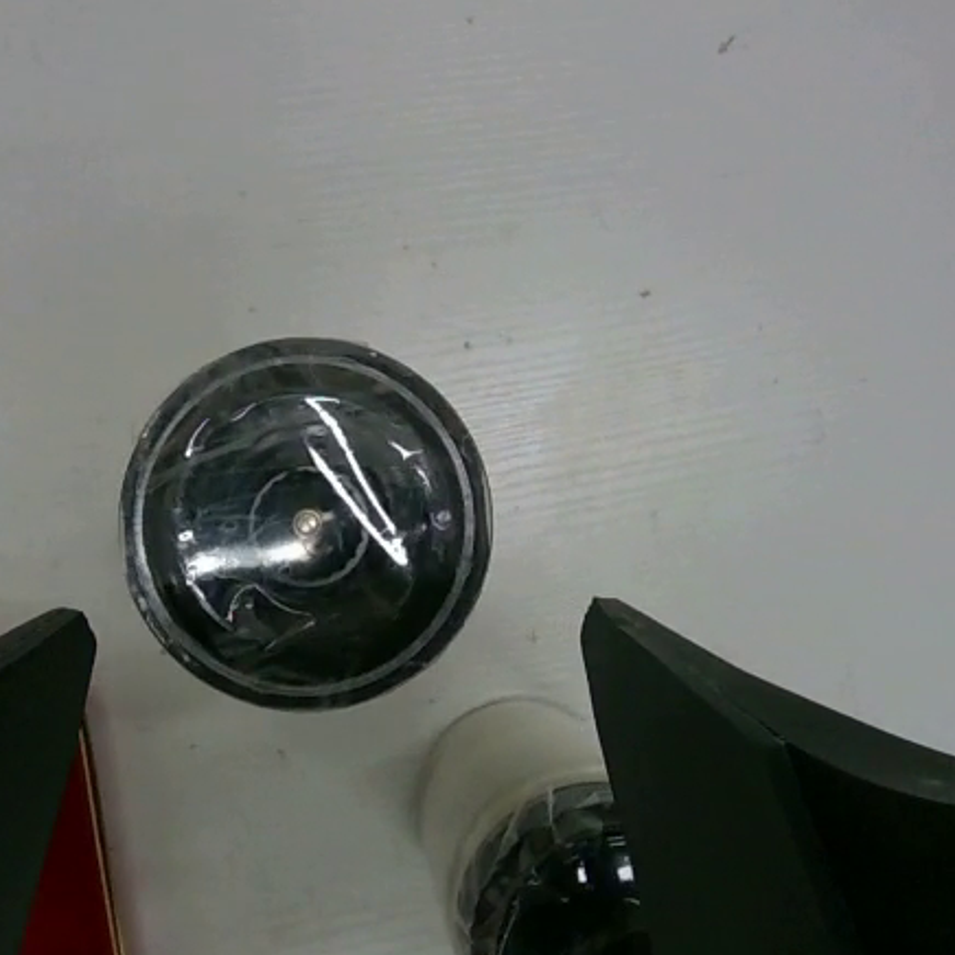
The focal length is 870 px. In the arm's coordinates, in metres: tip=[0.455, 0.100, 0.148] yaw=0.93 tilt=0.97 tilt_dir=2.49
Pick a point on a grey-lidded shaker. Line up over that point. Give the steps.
Grey-lidded shaker: at (305, 518)
Going straight down, the gripper lands at: (334, 625)
Error right in the image ≈ -0.004 m
Error up in the image ≈ 0.018 m
Image right, in the arm's axes = (cos(yaw), sin(yaw)) = (cos(0.93), sin(0.93)) = (0.598, 0.802)
Image up, in the arm's axes = (-sin(yaw), cos(yaw)) = (-0.802, 0.598)
Move = error right · image right + error up · image up = -0.004 · (0.598, 0.802) + 0.018 · (-0.802, 0.598) = (-0.017, 0.008) m
Target = tip + move = (0.455, 0.100) + (-0.017, 0.008) = (0.438, 0.108) m
Distance to move = √((-0.017)² + 0.008²) = 0.019 m
Lined up already (within 0.02 m)? 0.019 < 0.02, so yes
